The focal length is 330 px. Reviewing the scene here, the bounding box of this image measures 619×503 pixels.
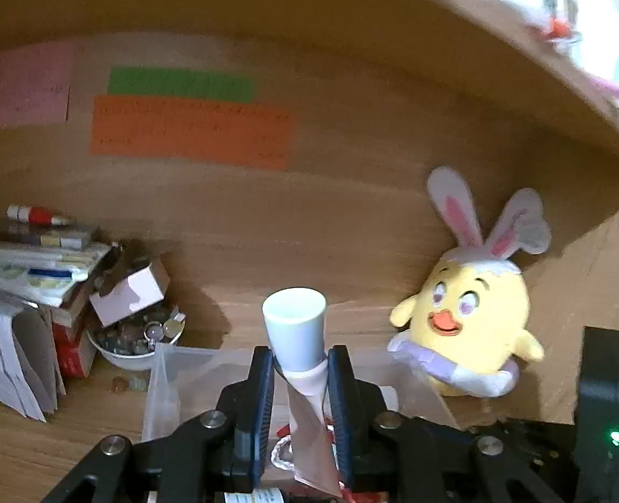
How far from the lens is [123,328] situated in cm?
27.9

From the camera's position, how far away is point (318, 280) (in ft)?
1.348

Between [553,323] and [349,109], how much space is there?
1.145ft

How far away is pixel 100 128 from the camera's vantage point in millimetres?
268

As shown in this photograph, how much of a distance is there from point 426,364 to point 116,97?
0.420 meters

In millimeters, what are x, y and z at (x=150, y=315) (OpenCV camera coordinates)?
(-163, 63, 308)

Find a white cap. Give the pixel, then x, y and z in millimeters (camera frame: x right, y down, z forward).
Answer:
[294,326], at (-5, 26, 112)

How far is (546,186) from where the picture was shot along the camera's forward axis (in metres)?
0.348

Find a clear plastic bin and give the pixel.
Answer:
(164, 389)

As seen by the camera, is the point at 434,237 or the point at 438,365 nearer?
the point at 438,365

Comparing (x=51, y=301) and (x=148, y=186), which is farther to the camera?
(x=148, y=186)

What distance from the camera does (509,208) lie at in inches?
14.56

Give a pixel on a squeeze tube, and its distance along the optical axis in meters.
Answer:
[311, 443], 0.103 meters

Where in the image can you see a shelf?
(465, 31)

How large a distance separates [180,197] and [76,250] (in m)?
0.120

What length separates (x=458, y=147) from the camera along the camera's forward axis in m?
0.367

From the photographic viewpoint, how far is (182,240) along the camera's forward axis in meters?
0.345

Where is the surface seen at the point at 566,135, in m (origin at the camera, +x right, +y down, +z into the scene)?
(0.305, -0.144, 0.291)

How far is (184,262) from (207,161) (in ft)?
0.388

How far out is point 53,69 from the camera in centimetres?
22.2

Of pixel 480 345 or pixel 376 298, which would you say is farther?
pixel 376 298
